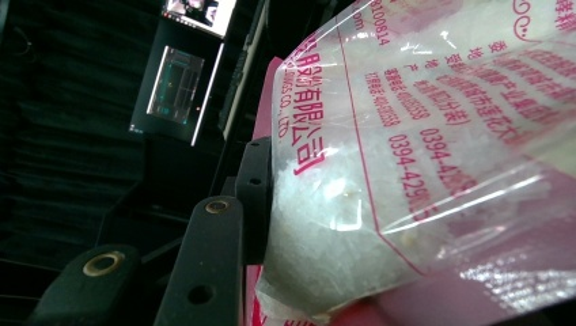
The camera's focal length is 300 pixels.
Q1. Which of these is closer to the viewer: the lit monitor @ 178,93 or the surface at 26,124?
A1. the lit monitor @ 178,93

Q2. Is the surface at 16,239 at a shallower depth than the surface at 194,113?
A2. no

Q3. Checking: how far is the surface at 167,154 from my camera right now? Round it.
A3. 6 feet

